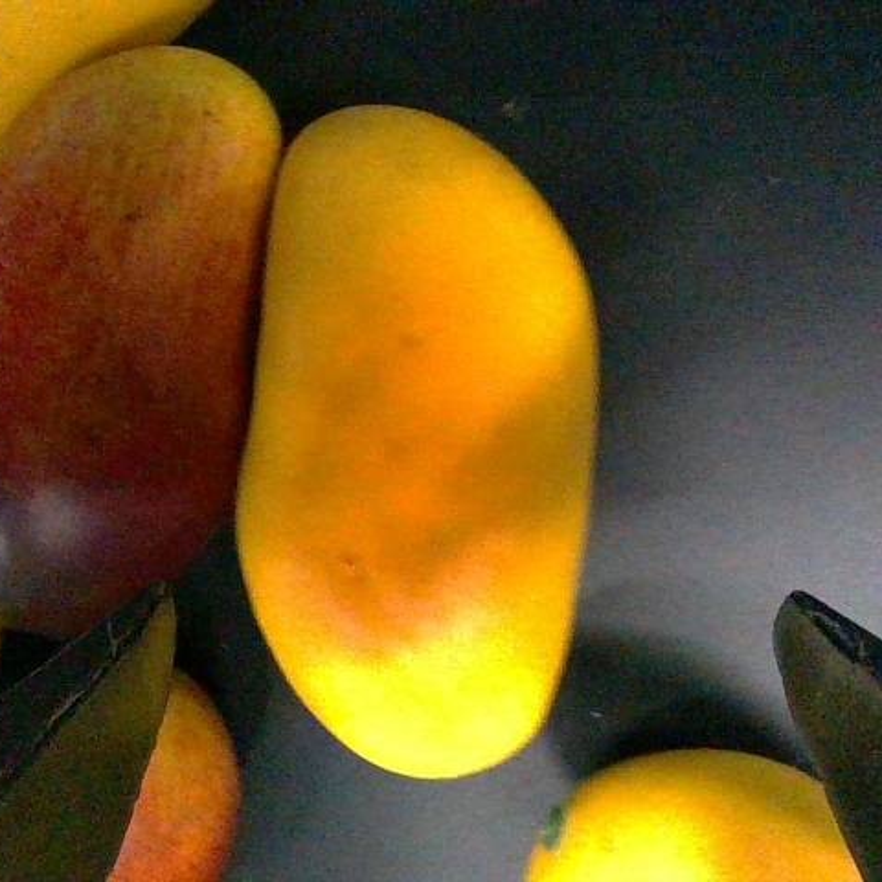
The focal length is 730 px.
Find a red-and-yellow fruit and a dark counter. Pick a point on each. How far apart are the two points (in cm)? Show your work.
Red-and-yellow fruit: at (92, 331), depth ~ 12.0 cm
Dark counter: at (783, 274), depth ~ 14.6 cm
Difference across the image ~ 12.8 cm
Depth difference = 14.6 - 12.0 = 2.6 cm
Total distance = sqrt(difference across the image**2 + depth difference**2) = sqrt(12.8**2 + 2.6**2) = 13.1 cm
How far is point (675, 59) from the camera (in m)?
0.145
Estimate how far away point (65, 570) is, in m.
0.128
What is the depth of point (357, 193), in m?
0.115
